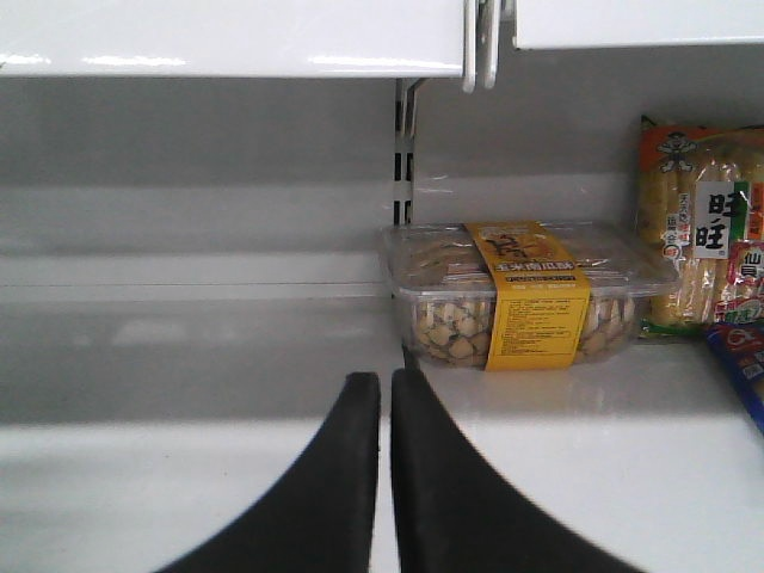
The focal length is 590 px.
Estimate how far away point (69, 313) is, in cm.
60.8
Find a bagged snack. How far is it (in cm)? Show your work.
Location: (701, 176)
Endpoints: (696, 332), (702, 128)
Size in pixels = sqrt((702 - 696)^2 + (332 - 128)^2) = 204 px
True size ≈ 18.7 cm
Depth = focal length * true size / size in pixels = 590 * 18.7 / 204 = 54.1 cm
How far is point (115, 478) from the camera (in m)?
0.40
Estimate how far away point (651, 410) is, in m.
0.46
